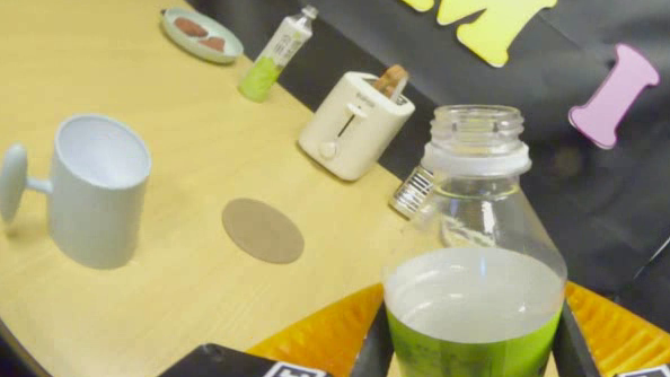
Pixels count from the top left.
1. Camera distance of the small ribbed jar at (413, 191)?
The small ribbed jar at (413, 191) sits about 58.5cm away.
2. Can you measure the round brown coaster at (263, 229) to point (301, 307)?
11.1cm or so.
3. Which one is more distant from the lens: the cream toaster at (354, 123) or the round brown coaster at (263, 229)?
Farther: the cream toaster
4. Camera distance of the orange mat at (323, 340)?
Around 11.2cm.
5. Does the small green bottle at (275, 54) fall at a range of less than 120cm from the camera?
yes
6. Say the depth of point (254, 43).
That's 83.9cm.
